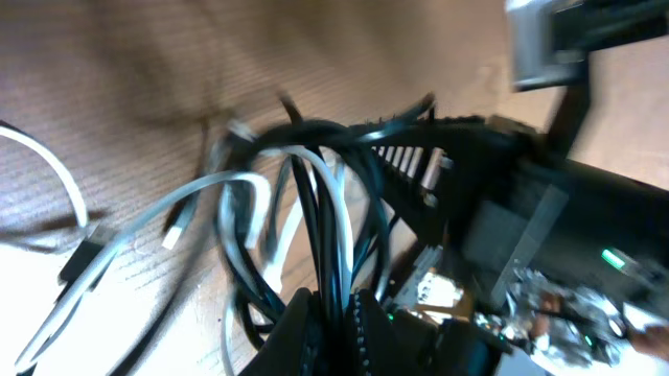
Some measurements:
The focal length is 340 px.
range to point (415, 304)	49.6 centimetres
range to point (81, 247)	16.8 centimetres
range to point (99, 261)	17.7 centimetres
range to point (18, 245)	14.9 centimetres
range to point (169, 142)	19.2 centimetres
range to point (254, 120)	23.7 centimetres
